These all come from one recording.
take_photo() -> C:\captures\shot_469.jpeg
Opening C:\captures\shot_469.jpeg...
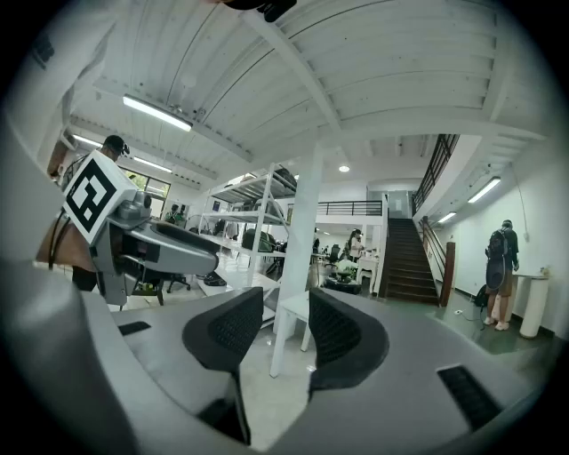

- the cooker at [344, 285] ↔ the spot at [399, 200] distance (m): 8.37
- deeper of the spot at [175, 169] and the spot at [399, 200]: spot at [399, 200]
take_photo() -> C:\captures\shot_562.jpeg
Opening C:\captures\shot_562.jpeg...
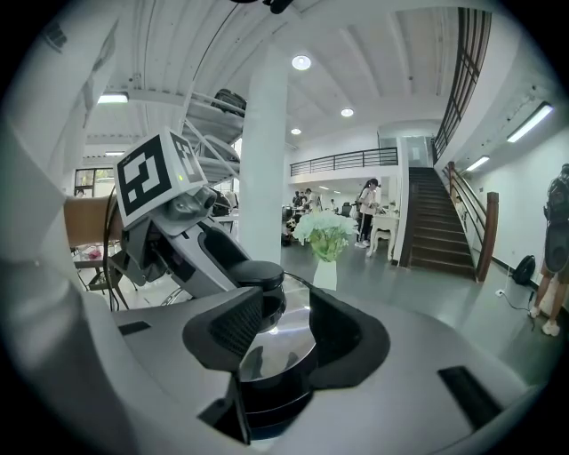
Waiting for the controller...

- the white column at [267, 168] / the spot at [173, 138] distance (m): 0.85
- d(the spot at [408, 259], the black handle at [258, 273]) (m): 2.50
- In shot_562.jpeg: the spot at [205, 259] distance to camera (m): 0.11
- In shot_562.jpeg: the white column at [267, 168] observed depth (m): 0.89
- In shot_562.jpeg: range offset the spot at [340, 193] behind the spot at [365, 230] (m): 3.82
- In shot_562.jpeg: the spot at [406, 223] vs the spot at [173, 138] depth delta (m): 1.55
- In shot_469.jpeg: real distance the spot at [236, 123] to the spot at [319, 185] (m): 1.73
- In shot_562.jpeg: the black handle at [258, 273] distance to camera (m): 0.15
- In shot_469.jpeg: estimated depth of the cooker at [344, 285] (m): 0.74
